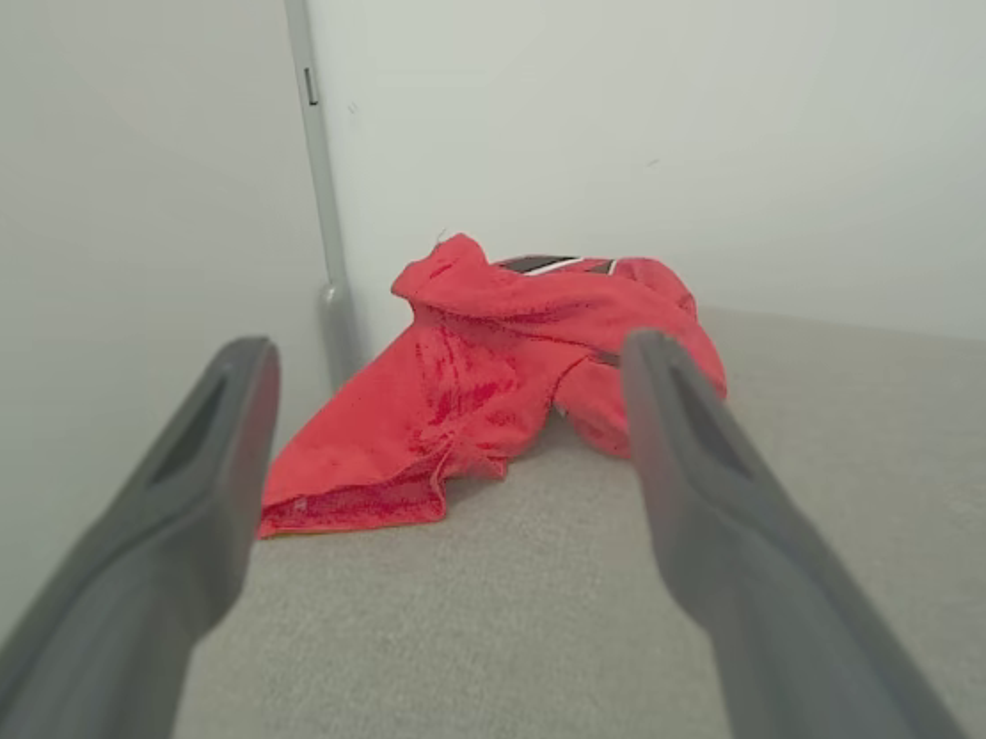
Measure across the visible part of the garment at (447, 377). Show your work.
True size ≈ 20.3 cm
Edges: (300, 428), (690, 293)
Apparent size = √((690 - 300)² + (428 - 293)²) = 413 px
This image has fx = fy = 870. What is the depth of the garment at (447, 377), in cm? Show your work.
Distance = focal length · true size / apparent size = 870 · 20.3 / 413 = 42.8 cm
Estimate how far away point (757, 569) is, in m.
0.07
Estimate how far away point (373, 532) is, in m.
0.38
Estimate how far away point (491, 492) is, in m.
0.39
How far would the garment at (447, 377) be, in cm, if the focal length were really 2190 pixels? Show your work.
Distance = focal length · true size / apparent size = 2190 · 20.3 / 413 = 107.6 cm
